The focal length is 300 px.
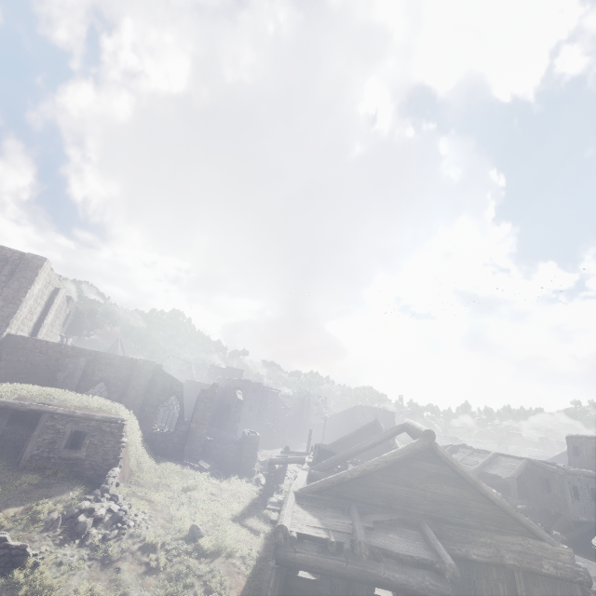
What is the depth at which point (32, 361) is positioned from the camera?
69.7ft

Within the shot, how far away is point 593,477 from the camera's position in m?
23.4

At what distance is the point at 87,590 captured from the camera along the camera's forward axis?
880cm

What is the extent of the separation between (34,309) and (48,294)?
2.03 metres

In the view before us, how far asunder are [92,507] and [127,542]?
2031mm

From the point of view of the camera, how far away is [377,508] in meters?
10.2

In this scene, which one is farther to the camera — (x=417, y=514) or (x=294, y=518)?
(x=417, y=514)

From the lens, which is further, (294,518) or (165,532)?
(165,532)

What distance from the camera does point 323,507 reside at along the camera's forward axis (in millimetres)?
10039

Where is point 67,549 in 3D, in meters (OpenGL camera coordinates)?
(-7.74, -8.46, -10.01)

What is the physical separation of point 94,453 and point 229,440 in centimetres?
1683

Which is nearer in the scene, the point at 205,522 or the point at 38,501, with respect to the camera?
the point at 38,501

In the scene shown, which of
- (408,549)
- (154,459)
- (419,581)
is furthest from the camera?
(154,459)

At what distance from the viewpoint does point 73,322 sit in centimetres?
7888

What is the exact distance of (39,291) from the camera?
24297mm

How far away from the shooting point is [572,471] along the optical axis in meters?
22.4

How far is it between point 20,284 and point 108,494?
17.7 metres

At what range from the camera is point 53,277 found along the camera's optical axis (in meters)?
25.9

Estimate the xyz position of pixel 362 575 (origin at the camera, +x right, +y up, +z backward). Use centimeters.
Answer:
(168, -723, -775)

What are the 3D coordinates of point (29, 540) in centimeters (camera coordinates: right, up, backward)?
(-904, -817, -1003)

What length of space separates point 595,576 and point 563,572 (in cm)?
1218

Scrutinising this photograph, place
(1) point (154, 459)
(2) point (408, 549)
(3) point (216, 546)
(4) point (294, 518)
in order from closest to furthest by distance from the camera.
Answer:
(2) point (408, 549) < (4) point (294, 518) < (3) point (216, 546) < (1) point (154, 459)

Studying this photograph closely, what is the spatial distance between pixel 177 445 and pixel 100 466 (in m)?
9.63
